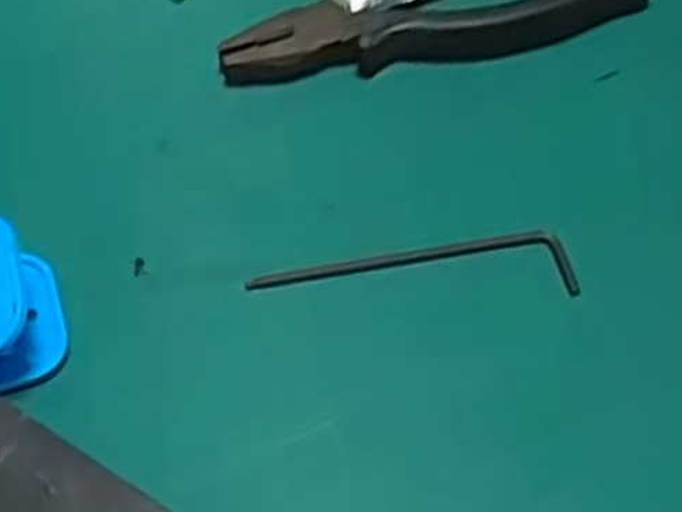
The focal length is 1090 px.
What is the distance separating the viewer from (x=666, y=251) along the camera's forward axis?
42.8 centimetres

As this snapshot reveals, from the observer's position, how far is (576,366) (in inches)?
18.45

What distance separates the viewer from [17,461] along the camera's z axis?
29.3 centimetres

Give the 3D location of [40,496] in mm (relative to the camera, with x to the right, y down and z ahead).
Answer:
(-81, 65, 288)

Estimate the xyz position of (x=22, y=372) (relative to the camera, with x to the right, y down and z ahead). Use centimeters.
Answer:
(-9.7, 3.5, 32.5)

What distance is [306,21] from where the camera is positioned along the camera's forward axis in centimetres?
39.5

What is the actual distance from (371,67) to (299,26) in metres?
0.030

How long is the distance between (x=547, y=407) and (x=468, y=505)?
2.70 inches

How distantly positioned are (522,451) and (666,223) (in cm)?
12.6

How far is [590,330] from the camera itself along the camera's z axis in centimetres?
46.4

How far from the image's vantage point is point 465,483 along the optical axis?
1.695 ft

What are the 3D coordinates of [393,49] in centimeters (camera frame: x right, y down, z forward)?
(1.8, -7.3, 38.9)

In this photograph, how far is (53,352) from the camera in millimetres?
330

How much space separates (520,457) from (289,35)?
0.723ft

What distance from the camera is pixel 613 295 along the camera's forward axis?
454 millimetres

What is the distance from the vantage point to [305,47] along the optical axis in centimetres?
38.8
